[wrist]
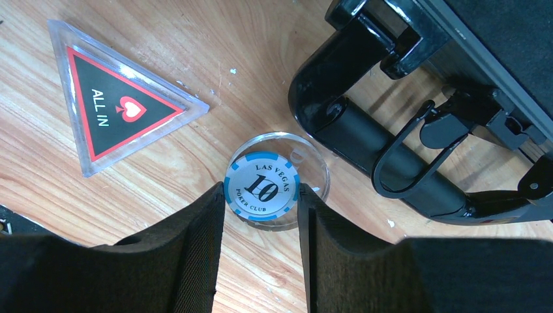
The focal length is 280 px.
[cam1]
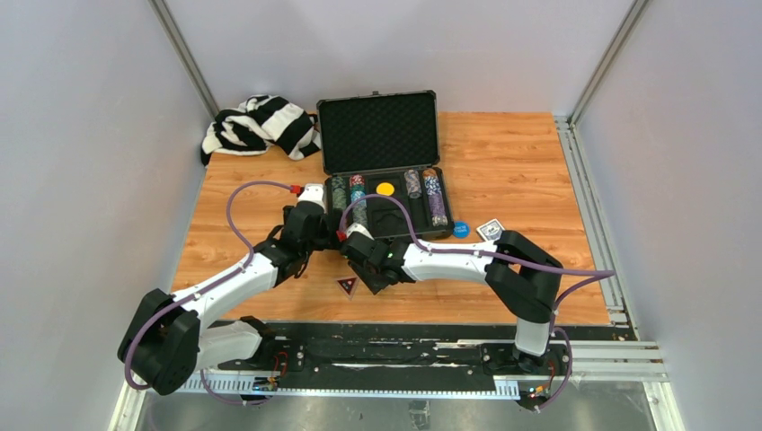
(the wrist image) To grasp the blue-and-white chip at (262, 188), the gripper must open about 1.4 inches.
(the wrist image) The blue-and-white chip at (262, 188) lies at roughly 5.5 inches from the camera.
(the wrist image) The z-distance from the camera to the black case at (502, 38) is 3.4 inches.
